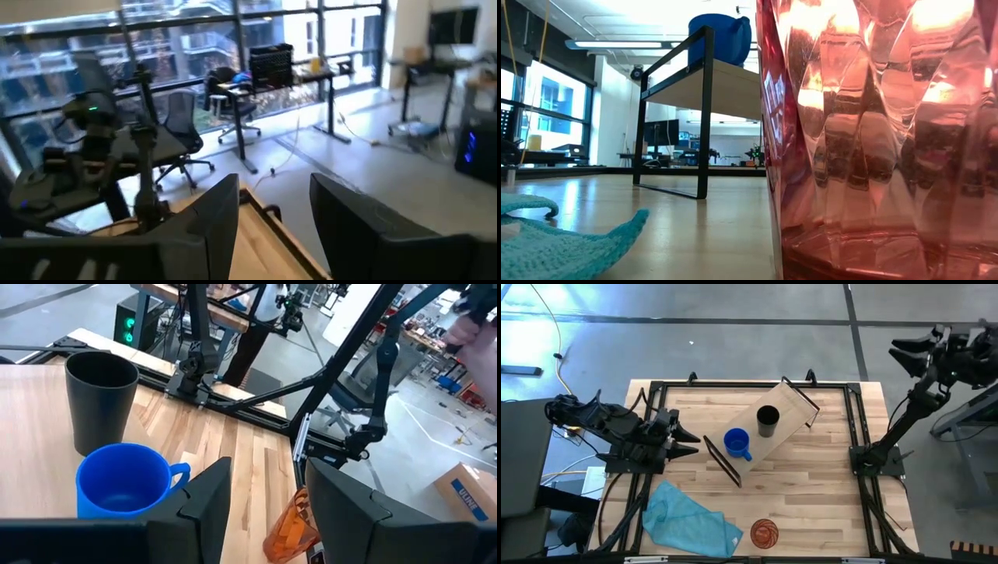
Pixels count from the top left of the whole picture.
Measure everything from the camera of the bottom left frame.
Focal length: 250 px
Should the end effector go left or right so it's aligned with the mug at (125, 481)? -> Left
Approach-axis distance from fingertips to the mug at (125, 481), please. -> 6.3 inches
